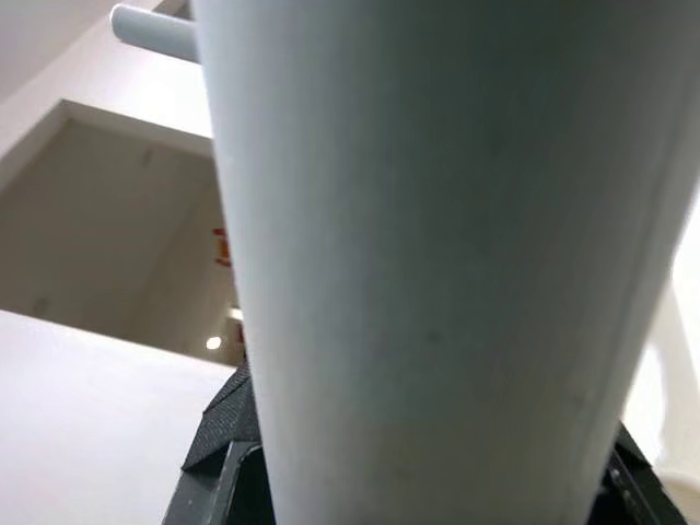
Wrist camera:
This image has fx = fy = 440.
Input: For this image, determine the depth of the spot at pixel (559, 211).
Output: That's 4.5 cm.
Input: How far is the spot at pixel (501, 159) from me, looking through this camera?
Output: Around 4.3 cm.
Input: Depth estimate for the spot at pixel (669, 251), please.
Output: Somewhere near 5.5 cm.
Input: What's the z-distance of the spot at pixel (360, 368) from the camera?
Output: Estimated at 5.3 cm.
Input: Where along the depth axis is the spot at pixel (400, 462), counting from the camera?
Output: Estimated at 5.8 cm.
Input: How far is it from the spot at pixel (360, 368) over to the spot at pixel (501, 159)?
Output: approx 2.8 cm
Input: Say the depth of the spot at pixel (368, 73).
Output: The spot at pixel (368, 73) sits about 4.2 cm away.
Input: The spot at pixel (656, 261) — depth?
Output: 5.3 cm from the camera.
